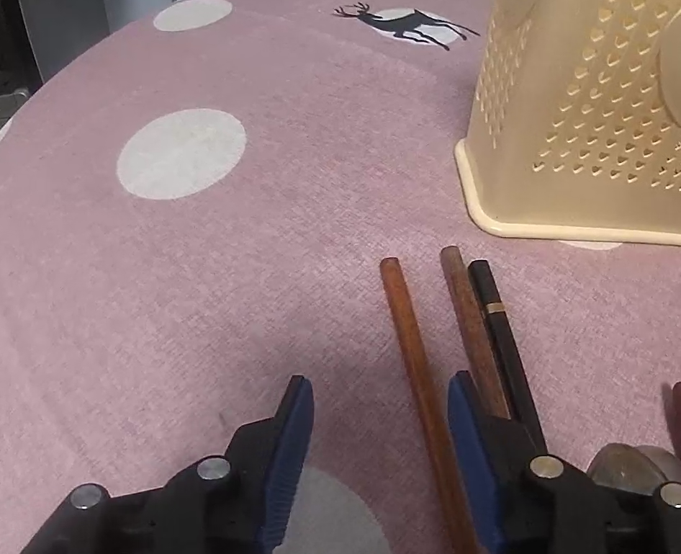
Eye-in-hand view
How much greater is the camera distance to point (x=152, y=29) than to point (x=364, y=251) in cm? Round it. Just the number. 13
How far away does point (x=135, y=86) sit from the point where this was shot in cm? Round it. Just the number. 25
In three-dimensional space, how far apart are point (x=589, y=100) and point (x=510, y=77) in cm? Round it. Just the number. 3
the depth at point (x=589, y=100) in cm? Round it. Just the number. 12
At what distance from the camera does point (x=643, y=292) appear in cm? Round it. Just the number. 16
